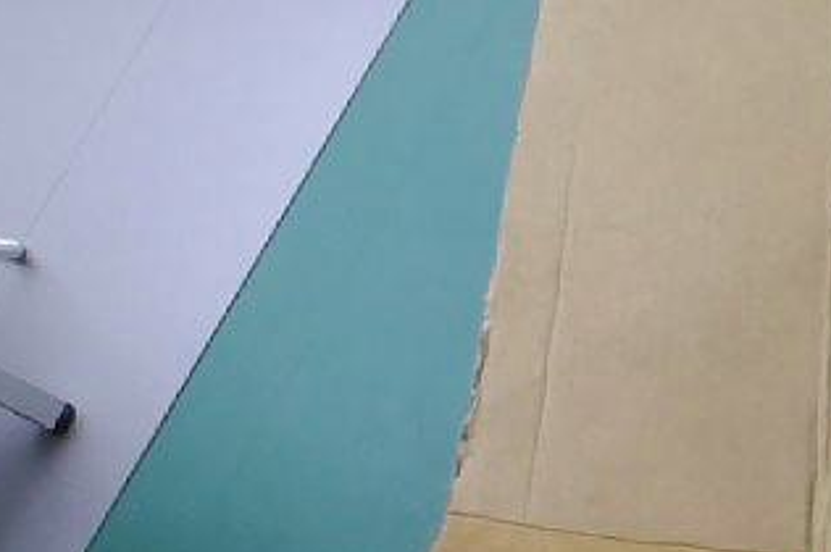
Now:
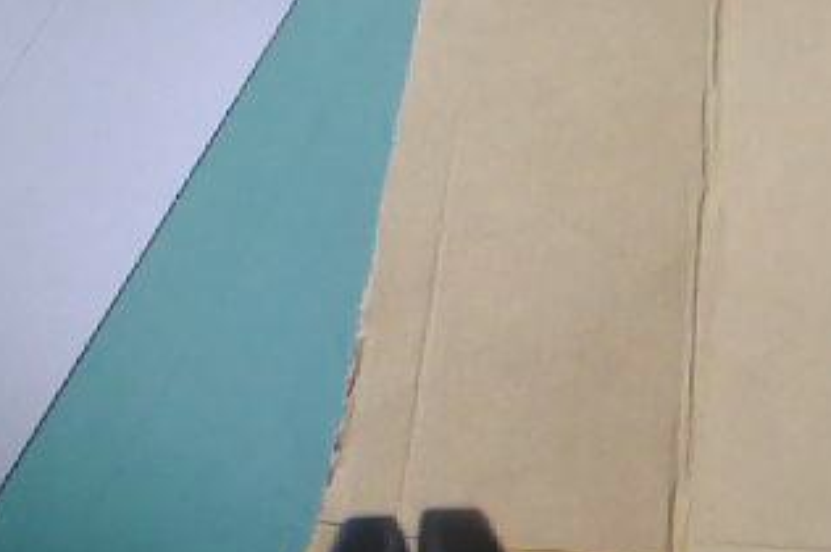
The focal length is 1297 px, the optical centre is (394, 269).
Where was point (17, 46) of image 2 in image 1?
[129, 44]
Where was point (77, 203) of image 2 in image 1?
[189, 198]
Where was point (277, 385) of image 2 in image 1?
[401, 376]
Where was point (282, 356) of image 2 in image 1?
[405, 347]
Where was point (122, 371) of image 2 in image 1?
[246, 363]
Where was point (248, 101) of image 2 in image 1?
[367, 94]
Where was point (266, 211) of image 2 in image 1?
[387, 203]
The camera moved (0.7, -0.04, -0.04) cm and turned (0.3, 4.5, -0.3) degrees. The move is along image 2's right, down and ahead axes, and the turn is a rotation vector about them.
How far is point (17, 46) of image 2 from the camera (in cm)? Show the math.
Match in image 1: (129, 44)
Lens distortion: small
Without the rotation = (129, 44) rotated by (-0.3, -4.5, 0.3) degrees = (22, 45)
Disparity in x = 22 − 17 = 5 px, too small to triangulate
Depth ≈ 235.3 cm
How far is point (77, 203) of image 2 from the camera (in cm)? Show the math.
Match in image 1: (189, 198)
Lens distortion: small
Without the rotation = (189, 198) rotated by (-0.3, -4.5, 0.3) degrees = (83, 202)
Disparity in x = 83 − 77 = 6 px, too small to triangulate
Depth ≈ 202.1 cm
